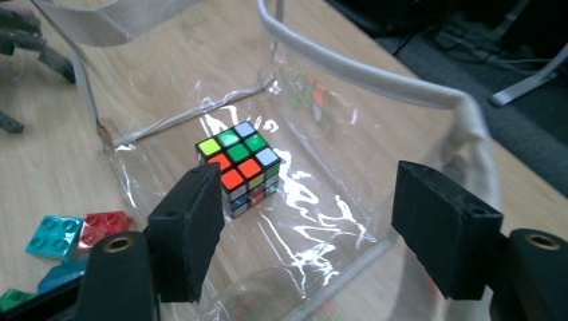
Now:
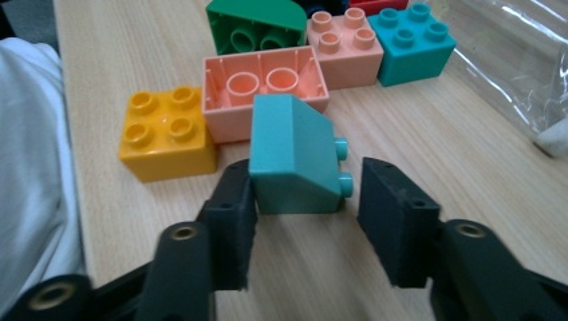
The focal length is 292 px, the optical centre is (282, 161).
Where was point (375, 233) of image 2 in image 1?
on the gripper
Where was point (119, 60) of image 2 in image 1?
out of view
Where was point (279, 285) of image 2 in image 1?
out of view
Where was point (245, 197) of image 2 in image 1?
on the gripper
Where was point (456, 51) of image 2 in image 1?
hidden
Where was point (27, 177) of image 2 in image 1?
out of view
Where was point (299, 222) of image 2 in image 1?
out of view
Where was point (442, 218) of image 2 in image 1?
on the gripper
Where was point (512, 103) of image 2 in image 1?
out of view
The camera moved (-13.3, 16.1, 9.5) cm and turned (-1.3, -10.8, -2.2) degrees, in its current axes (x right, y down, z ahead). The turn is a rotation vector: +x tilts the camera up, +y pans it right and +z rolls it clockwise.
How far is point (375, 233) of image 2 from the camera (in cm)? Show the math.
Same point in image 1: it moves with the camera, so can't triangulate
Depth ~ 8.2 cm
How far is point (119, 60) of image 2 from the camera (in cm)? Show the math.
Same point in image 1: out of view, so can't triangulate
Depth ~ 16.1 cm
